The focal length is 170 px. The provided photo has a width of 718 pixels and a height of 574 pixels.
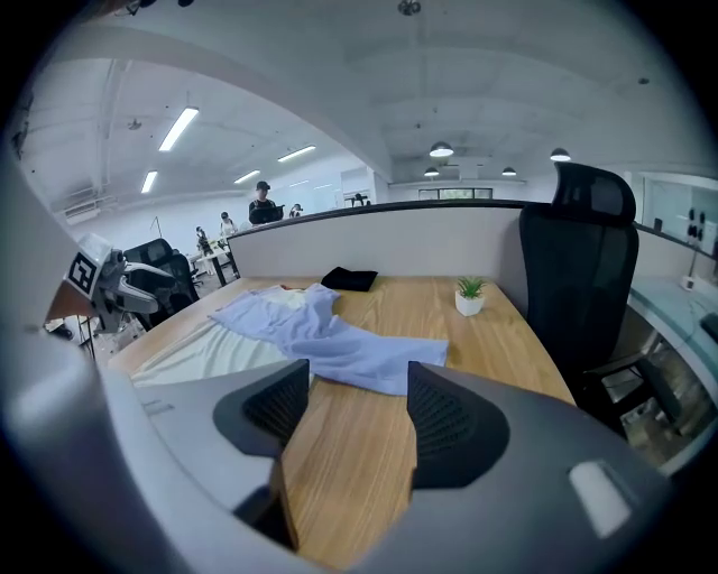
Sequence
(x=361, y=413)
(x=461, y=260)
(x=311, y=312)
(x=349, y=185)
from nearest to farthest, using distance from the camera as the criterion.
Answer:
(x=361, y=413), (x=311, y=312), (x=461, y=260), (x=349, y=185)

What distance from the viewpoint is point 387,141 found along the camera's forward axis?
4.002 meters

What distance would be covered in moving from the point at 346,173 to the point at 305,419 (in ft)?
18.073

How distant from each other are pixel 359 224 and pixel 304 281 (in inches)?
12.55

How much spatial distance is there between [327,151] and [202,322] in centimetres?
543.5

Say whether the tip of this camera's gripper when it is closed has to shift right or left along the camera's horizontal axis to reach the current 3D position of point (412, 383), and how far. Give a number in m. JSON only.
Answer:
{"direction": "right", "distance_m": 0.036}

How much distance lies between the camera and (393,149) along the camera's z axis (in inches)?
175.24

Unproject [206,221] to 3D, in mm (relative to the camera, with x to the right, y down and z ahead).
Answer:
(-4695, -1854, 4051)

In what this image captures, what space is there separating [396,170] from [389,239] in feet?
20.088

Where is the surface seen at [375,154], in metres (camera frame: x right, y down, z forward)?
(0.375, -2.981, 3.433)

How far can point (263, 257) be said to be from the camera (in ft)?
2.552

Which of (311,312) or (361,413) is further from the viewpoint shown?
(311,312)

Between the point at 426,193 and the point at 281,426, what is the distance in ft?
21.733

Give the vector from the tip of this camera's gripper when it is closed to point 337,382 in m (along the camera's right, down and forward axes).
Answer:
(-0.028, 0.108, 0.139)

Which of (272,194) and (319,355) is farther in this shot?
(272,194)

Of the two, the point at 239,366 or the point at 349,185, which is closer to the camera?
the point at 239,366

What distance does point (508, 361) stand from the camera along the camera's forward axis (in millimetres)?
214

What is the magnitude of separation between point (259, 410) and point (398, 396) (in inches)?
8.60

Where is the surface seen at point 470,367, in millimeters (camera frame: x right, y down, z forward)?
(179, 138, 228)

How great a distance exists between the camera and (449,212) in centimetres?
47.6

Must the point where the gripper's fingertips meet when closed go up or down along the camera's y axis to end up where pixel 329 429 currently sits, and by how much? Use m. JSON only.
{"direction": "down", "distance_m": 0.138}

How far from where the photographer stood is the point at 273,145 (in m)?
3.605

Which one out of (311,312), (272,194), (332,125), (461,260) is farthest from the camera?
(272,194)

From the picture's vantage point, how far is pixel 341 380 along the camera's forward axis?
244 mm

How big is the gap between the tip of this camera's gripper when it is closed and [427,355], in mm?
209

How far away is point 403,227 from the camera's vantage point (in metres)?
0.538

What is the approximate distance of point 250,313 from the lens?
18.06 inches
